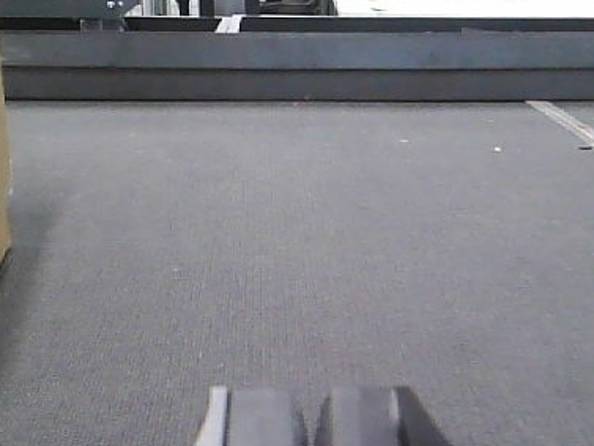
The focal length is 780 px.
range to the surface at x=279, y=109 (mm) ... 876
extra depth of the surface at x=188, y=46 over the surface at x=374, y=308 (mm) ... 442
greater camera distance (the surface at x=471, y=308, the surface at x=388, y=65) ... surface at x=388, y=65
